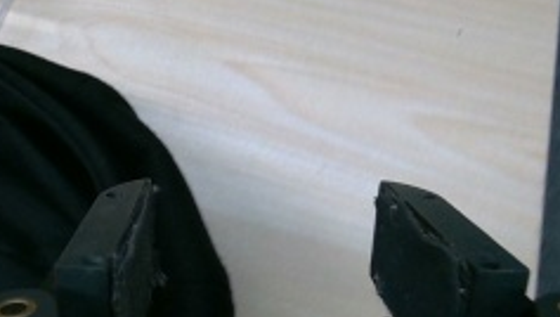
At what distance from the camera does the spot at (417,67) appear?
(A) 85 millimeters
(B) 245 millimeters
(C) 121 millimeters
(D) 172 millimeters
B
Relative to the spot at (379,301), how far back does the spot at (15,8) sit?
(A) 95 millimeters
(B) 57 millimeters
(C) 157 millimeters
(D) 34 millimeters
D
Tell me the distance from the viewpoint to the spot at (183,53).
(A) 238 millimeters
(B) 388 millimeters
A
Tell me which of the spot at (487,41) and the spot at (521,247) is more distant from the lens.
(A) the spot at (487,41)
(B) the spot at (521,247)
A
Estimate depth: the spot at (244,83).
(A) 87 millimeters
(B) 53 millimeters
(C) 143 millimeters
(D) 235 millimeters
D
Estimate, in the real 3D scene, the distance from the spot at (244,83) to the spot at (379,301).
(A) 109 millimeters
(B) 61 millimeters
A
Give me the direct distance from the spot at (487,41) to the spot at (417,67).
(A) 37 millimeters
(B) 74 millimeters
A
